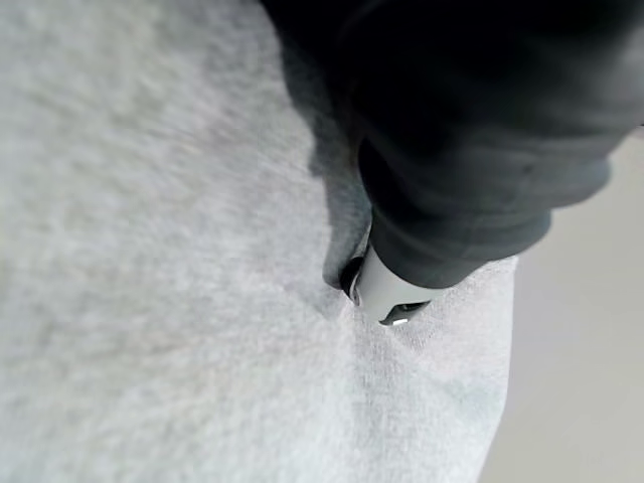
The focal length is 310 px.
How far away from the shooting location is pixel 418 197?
2.82 inches

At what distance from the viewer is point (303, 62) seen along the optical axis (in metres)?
0.078

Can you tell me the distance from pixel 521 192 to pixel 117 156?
8.0 centimetres

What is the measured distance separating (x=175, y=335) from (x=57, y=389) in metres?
0.024

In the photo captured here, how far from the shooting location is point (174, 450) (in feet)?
0.256

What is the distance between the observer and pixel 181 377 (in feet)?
0.263

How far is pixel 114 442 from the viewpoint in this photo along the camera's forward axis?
0.221 ft

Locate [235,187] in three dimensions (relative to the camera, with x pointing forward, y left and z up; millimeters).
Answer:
(83, 24, 19)

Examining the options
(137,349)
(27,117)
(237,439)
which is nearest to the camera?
(27,117)

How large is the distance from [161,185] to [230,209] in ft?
0.058

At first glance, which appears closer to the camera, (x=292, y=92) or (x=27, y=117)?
(x=27, y=117)

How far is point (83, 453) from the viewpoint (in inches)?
2.47

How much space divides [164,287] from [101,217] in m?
0.021

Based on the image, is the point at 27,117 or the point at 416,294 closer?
the point at 27,117

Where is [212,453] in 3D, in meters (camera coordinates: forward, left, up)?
(0.087, 0.032, -0.053)

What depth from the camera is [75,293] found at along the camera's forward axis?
62mm

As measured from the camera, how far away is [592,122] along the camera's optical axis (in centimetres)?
4.8

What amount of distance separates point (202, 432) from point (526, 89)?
0.102 m

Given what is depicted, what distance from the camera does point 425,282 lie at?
0.278ft

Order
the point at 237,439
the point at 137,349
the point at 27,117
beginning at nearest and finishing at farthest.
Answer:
1. the point at 27,117
2. the point at 137,349
3. the point at 237,439

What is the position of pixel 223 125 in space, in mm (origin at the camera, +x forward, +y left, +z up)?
(75, 25, 32)
